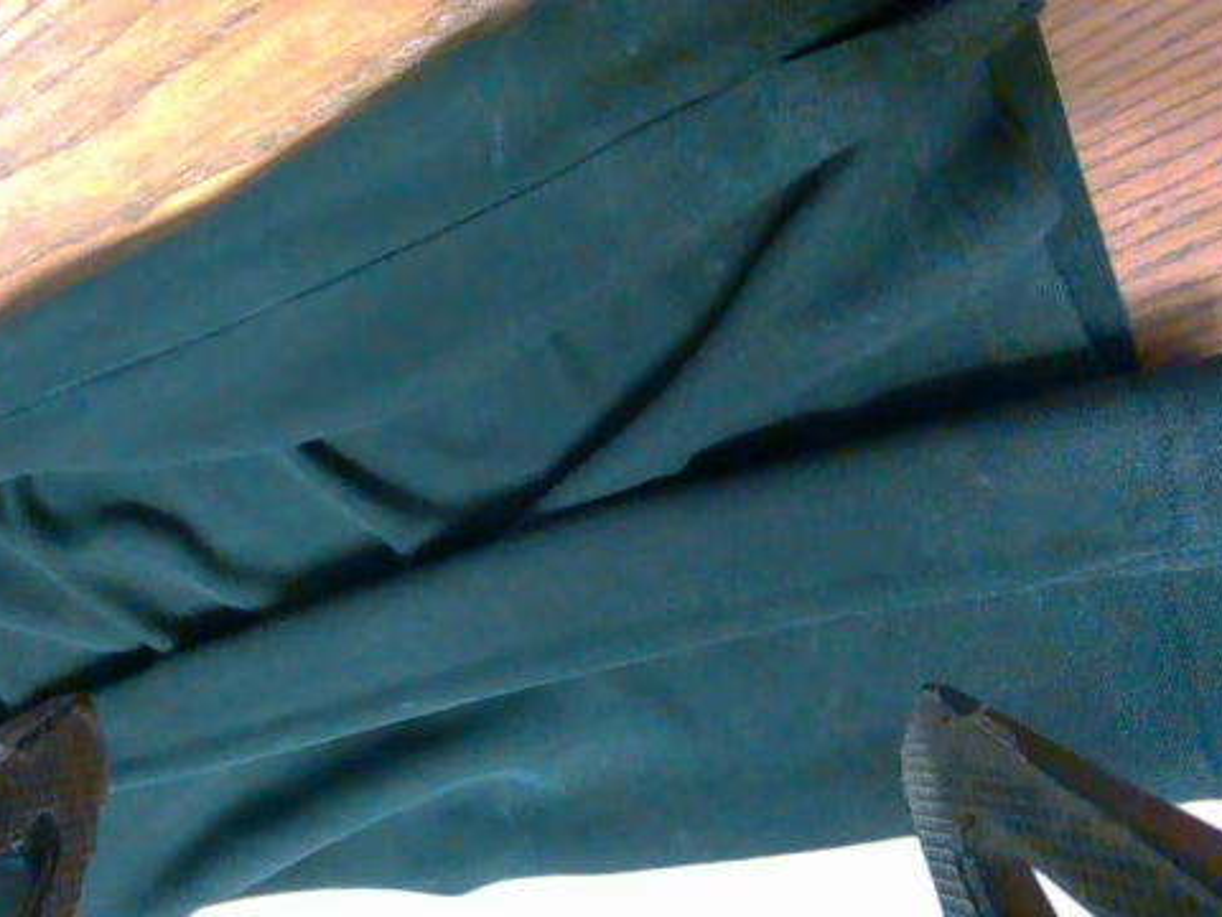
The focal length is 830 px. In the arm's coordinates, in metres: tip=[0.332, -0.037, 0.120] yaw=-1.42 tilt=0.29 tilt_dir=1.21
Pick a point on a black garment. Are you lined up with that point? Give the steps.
Black garment: at (614, 436)
Going straight down, the gripper lands at: (624, 458)
Offset right in the picture ≈ -0.003 m
Offset up in the picture ≈ 0.005 m
Picture right, in the arm's axes = (cos(yaw), sin(yaw)) = (cos(-1.42), sin(-1.42)) = (0.150, -0.989)
Picture up, in the arm's axes = (-sin(yaw), cos(yaw)) = (0.989, 0.150)
Move = offset right · picture right + offset up · picture up = -0.003 · (0.150, -0.989) + 0.005 · (0.989, 0.150) = (0.004, 0.004) m
Target = tip + move = (0.332, -0.037) + (0.004, 0.004) = (0.336, -0.033) m
Distance to move = √(0.004² + 0.004²) = 0.006 m
Lined up (within 0.02 m)? 0.006 < 0.02, so yes
